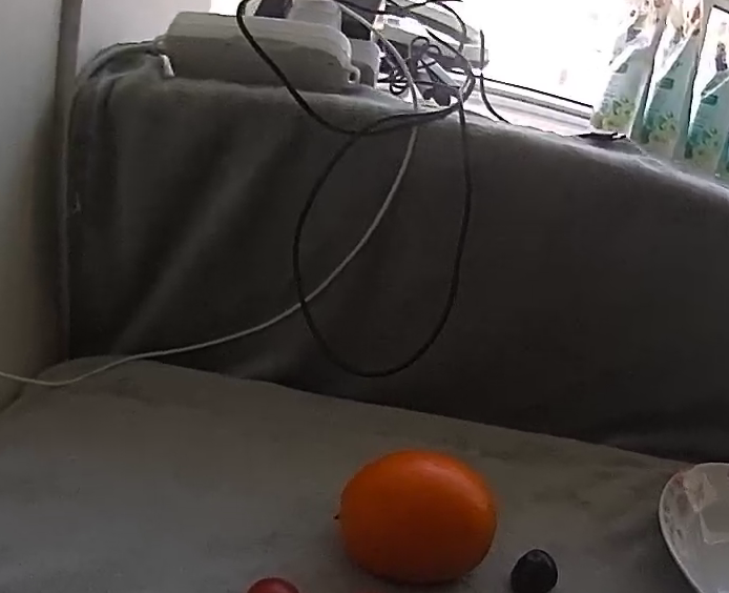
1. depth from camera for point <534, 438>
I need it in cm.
42
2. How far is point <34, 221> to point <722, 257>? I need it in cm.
46
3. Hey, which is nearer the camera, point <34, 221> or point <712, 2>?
point <34, 221>
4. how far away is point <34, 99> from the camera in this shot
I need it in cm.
36
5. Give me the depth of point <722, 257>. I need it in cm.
40
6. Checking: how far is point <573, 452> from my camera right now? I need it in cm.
42
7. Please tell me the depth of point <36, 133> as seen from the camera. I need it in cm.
37
